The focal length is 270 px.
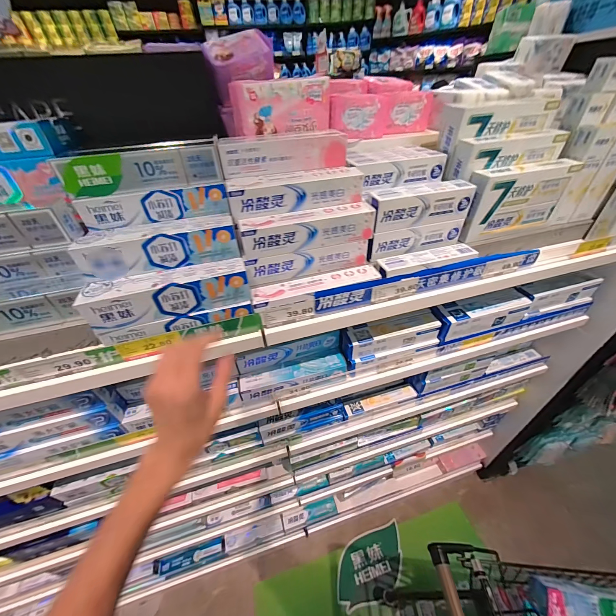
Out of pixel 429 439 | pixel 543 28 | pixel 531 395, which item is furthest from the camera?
pixel 429 439

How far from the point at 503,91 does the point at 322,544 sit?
64.87 inches

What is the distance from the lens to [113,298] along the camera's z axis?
36.8 centimetres

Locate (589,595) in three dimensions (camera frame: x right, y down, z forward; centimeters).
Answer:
(58.1, 59.3, 55.7)

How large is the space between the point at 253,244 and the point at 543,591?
0.912 m

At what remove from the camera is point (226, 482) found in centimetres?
85.1

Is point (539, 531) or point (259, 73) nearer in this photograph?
point (259, 73)

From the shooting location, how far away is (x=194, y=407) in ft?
0.907

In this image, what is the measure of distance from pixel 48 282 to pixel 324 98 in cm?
58.4

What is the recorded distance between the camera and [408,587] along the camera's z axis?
3.503 ft

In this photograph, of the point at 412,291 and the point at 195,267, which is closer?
the point at 195,267

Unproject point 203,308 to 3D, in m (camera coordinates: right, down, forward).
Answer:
(-0.161, 0.000, 0.418)

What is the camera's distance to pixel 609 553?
3.760 feet

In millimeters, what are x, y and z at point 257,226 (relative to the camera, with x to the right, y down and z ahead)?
(-79, -128, 423)

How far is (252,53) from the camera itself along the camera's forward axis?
0.486m

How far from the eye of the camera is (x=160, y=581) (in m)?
1.011

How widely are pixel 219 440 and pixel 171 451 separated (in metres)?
0.414

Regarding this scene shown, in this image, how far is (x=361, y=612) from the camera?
1051mm

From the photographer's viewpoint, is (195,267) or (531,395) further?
(531,395)

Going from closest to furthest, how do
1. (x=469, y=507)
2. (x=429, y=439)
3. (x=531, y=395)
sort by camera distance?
(x=531, y=395) → (x=429, y=439) → (x=469, y=507)

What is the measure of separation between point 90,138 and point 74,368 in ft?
1.684

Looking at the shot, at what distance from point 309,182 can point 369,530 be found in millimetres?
1474

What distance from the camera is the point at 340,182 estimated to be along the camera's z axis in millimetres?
450
